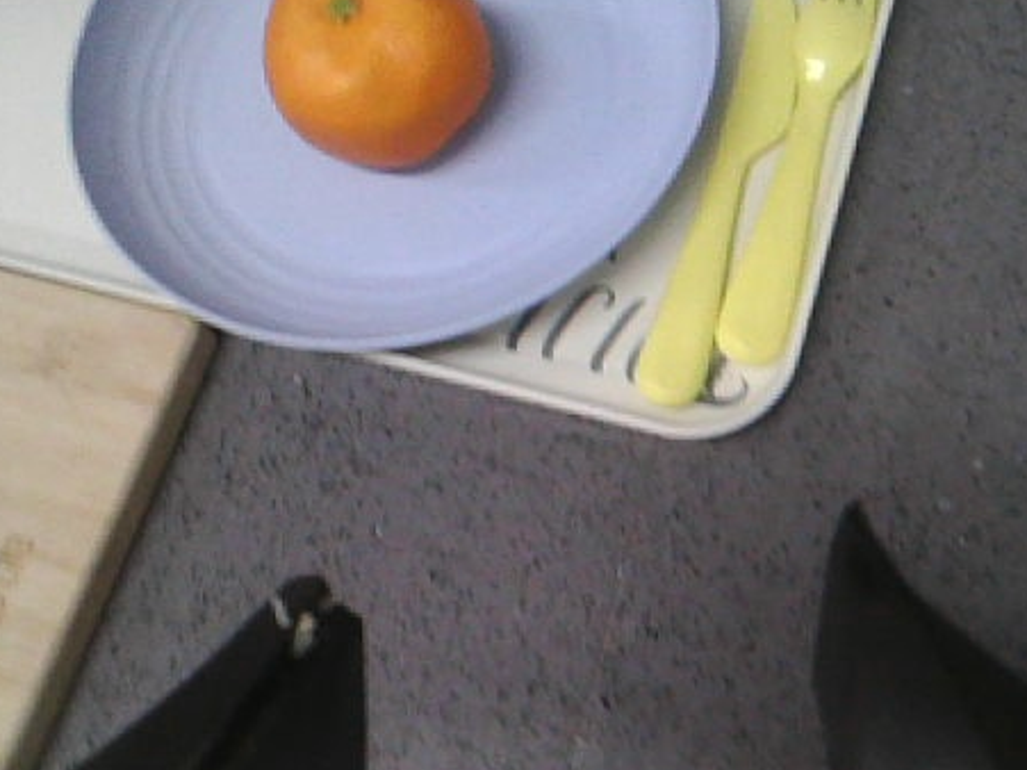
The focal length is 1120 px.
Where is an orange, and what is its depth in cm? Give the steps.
Location: (376, 48)
Edge pixels: (265, 54), (490, 54)
Span in the image = 490 - 265 = 225 px
Physical span ≈ 7.1 cm
Depth = focal length · physical span / span in the image = 1120 · 7.1 / 225 = 35.3 cm
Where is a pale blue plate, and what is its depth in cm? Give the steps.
Location: (290, 244)
Edge pixels: (74, 86), (711, 86)
Span in the image = 711 - 74 = 637 px
Physical span ≈ 21.8 cm
Depth = focal length · physical span / span in the image = 1120 · 21.8 / 637 = 38.3 cm
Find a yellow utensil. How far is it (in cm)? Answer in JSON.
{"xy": [675, 356], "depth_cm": 35.4}
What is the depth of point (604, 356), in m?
0.361
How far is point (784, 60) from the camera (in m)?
0.390
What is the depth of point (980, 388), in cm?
34.9
